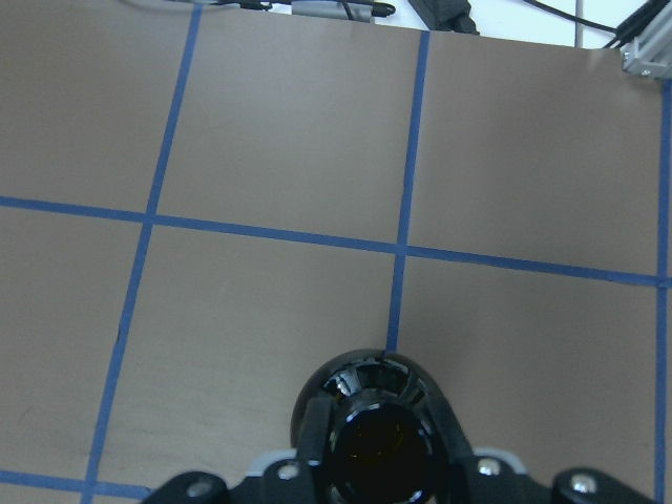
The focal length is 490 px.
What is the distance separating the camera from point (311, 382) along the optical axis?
7.38 inches

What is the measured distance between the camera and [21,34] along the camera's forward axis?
51.0 cm

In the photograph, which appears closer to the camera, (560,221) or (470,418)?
(470,418)

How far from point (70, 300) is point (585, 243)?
484mm

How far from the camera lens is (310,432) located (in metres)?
0.134

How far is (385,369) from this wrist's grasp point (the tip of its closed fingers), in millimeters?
26

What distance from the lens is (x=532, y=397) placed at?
429mm

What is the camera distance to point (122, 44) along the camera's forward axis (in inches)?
19.93

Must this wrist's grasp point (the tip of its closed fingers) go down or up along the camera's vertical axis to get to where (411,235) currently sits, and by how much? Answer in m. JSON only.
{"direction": "up", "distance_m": 0.073}

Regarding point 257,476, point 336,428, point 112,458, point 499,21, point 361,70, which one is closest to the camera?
point 257,476

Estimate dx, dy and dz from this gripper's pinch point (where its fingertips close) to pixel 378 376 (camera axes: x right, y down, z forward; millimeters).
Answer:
(2, -13, 16)

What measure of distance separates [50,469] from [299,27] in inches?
18.91

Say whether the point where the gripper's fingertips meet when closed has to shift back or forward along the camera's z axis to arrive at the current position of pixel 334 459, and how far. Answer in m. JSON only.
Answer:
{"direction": "back", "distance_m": 0.021}

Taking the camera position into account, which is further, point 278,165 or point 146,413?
point 278,165

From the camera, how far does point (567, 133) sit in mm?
484

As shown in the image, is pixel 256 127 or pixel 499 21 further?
pixel 499 21

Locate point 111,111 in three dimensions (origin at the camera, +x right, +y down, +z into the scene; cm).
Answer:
(-23.1, -14.1, 49.0)

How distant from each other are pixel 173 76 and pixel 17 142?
0.552 ft

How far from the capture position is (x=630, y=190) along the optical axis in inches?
18.52

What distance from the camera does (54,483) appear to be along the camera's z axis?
0.413 metres

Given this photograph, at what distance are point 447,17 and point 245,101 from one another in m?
0.263

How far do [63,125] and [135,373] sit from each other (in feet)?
0.852

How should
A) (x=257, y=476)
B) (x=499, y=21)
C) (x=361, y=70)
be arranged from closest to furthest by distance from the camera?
(x=257, y=476) → (x=361, y=70) → (x=499, y=21)

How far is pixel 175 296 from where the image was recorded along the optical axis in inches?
17.66

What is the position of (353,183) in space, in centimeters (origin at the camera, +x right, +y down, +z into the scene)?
(1.2, -6.6, 47.3)

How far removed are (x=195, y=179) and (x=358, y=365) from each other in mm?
343

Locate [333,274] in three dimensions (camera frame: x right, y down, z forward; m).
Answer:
(-0.007, 0.022, 0.453)
